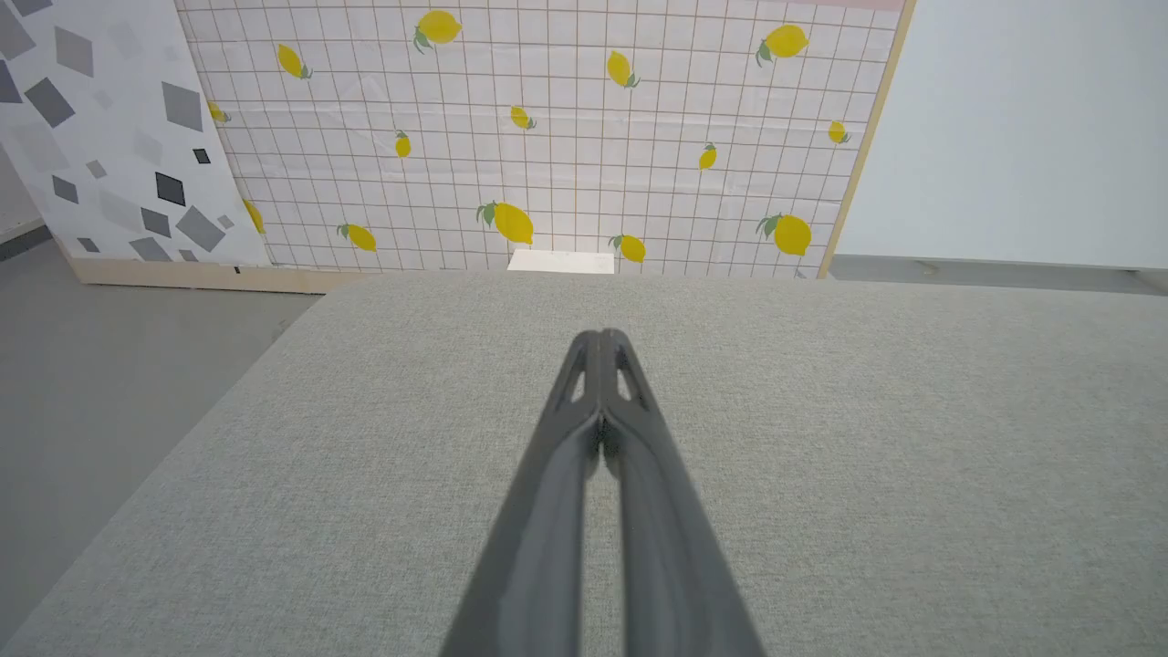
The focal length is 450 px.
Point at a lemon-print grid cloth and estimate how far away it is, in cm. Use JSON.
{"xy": [598, 170], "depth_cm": 89.6}
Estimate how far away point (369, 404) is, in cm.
31.2
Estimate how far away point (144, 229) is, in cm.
101.2
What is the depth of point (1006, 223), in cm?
109.1
